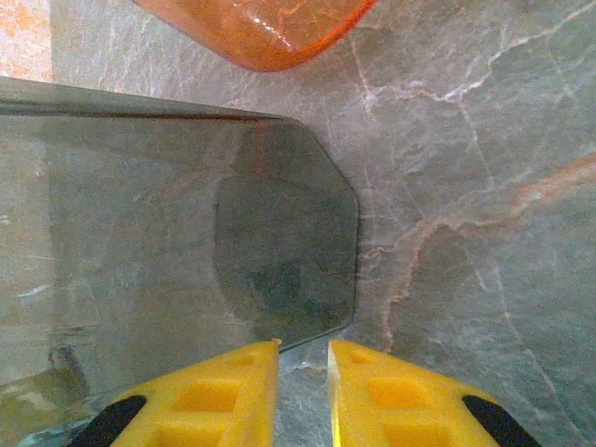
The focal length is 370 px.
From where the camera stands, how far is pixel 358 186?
0.110m

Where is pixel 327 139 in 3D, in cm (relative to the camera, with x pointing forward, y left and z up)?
(11.9, -0.8, 2.7)

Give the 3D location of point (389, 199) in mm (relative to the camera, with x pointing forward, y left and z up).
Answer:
(103, -25, 6)

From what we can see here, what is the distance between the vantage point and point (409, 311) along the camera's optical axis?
99 mm

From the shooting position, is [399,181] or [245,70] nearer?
[399,181]

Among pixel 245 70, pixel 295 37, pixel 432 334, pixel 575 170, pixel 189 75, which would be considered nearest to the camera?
pixel 575 170

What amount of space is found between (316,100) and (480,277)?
7.5 cm

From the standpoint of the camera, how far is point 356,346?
8.4 cm

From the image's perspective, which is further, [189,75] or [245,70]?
[189,75]

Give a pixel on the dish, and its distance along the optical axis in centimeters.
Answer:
(261,33), 13.0 centimeters

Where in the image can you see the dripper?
[186,233]

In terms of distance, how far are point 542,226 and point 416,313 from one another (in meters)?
0.038

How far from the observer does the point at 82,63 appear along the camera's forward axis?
341 mm

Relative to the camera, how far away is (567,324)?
73 millimetres

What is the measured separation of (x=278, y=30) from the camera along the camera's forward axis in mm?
129

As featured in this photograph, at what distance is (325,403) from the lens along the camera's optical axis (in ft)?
0.405

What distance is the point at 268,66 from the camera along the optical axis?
13.6 centimetres

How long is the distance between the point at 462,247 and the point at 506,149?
24 millimetres

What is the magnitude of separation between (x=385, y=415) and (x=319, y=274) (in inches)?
2.17
